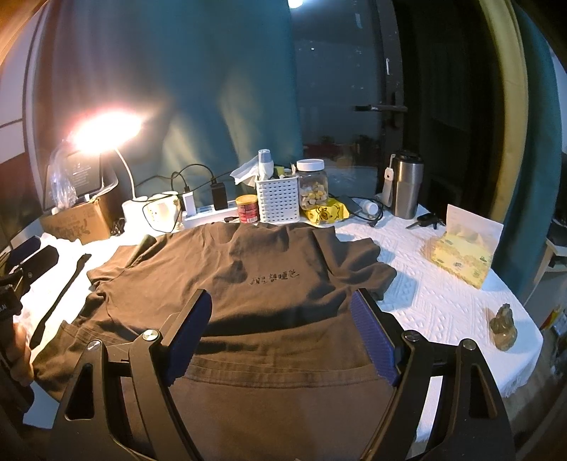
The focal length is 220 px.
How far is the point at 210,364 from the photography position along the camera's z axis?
0.22m

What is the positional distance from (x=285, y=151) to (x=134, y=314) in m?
0.48

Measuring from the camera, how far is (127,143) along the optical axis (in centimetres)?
46.9

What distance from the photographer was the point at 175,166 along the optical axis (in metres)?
0.54

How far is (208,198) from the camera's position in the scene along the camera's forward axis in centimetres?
58.7

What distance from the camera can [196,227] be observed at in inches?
20.53

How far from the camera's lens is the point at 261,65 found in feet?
1.25

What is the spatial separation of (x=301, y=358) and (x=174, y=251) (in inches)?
13.86

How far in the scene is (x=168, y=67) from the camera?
1.225ft

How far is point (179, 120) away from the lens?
0.46 m

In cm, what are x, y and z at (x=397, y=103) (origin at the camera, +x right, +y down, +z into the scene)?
(34.4, -37.8, 49.8)

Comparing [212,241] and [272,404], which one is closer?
[272,404]

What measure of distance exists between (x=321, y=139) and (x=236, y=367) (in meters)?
0.61

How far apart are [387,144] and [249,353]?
2.128ft

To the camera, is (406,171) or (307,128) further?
(307,128)

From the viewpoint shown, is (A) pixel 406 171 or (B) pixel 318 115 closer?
(A) pixel 406 171

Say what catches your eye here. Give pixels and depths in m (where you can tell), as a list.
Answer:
- jar (312, 184): 0.493 m
- small figurine (503, 326)
- tissue pack (460, 251): 0.286 m
- steel tumbler (406, 187): 0.465 m
- white basket (276, 198): 0.501 m

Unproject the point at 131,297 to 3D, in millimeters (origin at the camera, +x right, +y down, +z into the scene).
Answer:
(-268, 118, 314)
